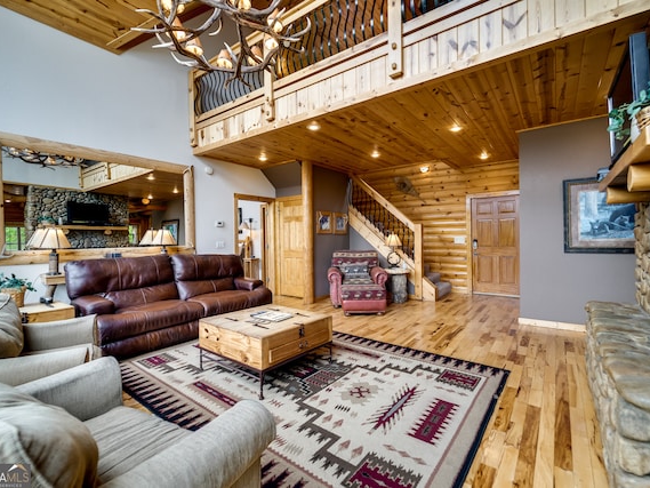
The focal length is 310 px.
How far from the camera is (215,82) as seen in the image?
506cm

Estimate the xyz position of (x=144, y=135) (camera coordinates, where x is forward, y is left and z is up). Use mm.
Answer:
(4624, 2742, 1645)

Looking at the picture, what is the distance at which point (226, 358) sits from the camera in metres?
2.57

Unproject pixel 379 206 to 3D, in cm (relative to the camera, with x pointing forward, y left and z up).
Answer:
(727, -130, 89)

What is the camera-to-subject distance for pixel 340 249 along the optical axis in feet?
21.9

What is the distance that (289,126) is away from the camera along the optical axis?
3.91 metres

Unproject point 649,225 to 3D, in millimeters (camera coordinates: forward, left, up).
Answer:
(2495, -2628, 147)

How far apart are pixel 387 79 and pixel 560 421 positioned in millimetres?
3162

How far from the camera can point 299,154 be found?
5334mm

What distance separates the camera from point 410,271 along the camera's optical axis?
5819mm

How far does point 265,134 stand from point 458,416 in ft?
12.7

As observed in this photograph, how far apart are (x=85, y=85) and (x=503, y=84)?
5.08 metres

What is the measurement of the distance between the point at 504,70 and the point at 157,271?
461 cm

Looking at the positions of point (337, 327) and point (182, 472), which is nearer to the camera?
point (182, 472)

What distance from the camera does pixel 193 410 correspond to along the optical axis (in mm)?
2185

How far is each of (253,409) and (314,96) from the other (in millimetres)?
3465

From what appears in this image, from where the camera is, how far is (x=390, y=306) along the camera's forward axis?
213 inches

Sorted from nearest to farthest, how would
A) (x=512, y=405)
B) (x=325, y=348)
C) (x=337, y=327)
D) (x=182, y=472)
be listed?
(x=182, y=472) → (x=512, y=405) → (x=325, y=348) → (x=337, y=327)

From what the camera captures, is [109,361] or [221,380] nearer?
[109,361]

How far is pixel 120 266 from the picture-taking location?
3839 millimetres

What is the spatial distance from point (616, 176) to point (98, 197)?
557cm

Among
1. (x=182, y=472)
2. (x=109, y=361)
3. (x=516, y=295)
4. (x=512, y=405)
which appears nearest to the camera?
(x=182, y=472)
